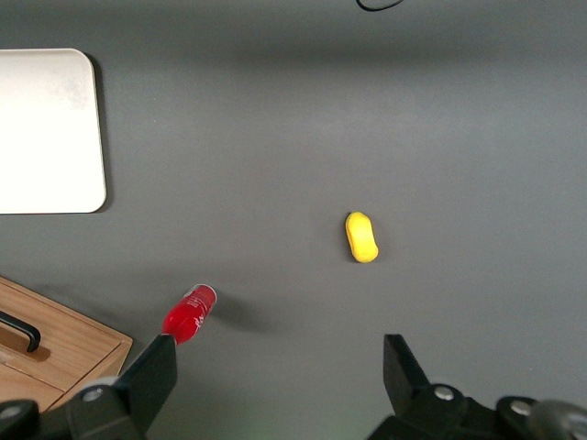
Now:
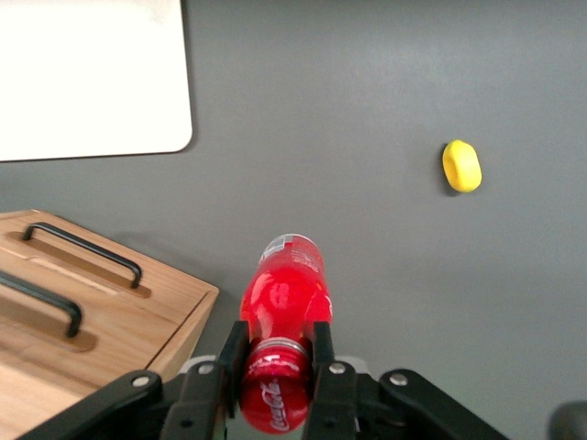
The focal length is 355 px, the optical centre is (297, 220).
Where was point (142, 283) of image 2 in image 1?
[43, 343]
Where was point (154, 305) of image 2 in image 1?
[46, 370]
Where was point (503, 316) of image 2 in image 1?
hidden
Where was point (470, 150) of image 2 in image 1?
[367, 224]
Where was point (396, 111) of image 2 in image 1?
[302, 181]
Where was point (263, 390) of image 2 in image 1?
out of view
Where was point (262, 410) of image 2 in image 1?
moved
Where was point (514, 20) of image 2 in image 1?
[417, 99]
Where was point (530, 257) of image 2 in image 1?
[435, 322]
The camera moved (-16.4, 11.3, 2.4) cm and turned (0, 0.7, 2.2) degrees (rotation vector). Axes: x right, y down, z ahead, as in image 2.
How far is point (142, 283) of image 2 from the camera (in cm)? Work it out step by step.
In image 1: (43, 343)
Lens distortion: small
With the camera's turn undone = (43, 343) rotated by (0, -0.7, -2.2) degrees = (41, 354)
Shift in x = 41 - 142 = -101 px
Pixels from centre = 41 - 297 = -256 px
Depth = (focal length × move right - pixels from centre × move ahead) / shift = (355 × (-16.4) - (-256) × 2.4) / (-101) = (-5822 - (-614.4)) / (-101) = -5207.6 / (-101) = 51.6 cm
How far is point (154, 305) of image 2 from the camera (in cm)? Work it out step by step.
In image 1: (46, 370)
Lens distortion: small
With the camera's turn undone = (46, 370) rotated by (0, -0.7, -2.2) degrees = (45, 381)
Shift in x = 45 - 154 = -109 px
Pixels from centre = 45 - 297 = -252 px
Depth = (focal length × move right - pixels from centre × move ahead) / shift = (355 × (-16.4) - (-252) × 2.4) / (-109) = (-5822 - (-604.8)) / (-109) = -5217.2 / (-109) = 47.9 cm
